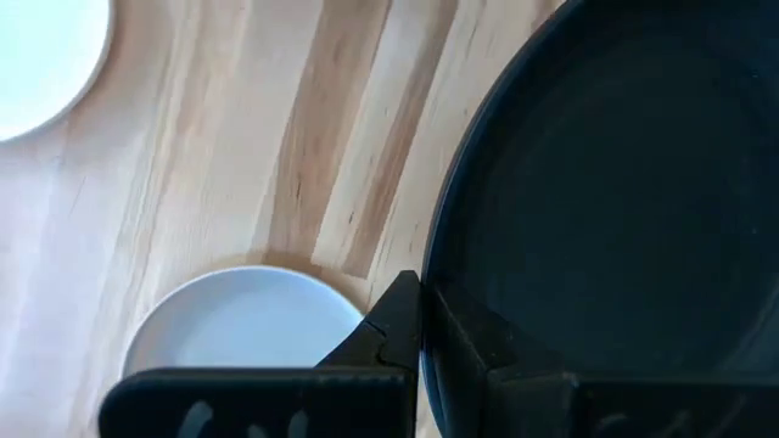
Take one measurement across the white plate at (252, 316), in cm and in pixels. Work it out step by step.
Real size ≈ 14.8 cm
Opposite edges: (143, 323), (359, 313)
Apparent size = √((359 - 143)² + (323 - 313)²) = 216 px
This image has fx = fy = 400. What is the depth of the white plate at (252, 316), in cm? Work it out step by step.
Depth = focal length · real size / apparent size = 400 · 14.8 / 216 = 27.4 cm
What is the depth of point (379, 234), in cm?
29.7
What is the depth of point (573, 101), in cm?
11.5
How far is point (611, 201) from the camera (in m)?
0.128
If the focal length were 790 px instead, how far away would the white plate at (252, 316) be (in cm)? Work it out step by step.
Depth = focal length · real size / apparent size = 790 · 14.8 / 216 = 54.1 cm
